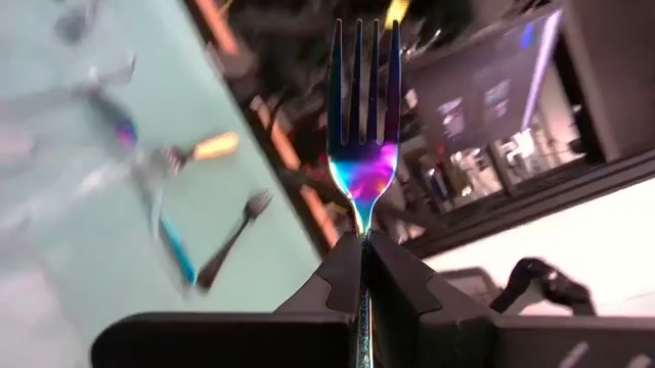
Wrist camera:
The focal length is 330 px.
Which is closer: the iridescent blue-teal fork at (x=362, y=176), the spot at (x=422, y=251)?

iridescent blue-teal fork at (x=362, y=176)

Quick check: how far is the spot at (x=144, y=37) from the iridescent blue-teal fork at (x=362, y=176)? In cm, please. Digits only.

43.7

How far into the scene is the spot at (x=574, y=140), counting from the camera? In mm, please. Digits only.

3243

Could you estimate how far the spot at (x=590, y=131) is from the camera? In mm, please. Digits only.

3111

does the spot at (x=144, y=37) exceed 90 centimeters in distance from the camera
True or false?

false

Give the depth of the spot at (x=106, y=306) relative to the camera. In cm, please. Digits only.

24.4

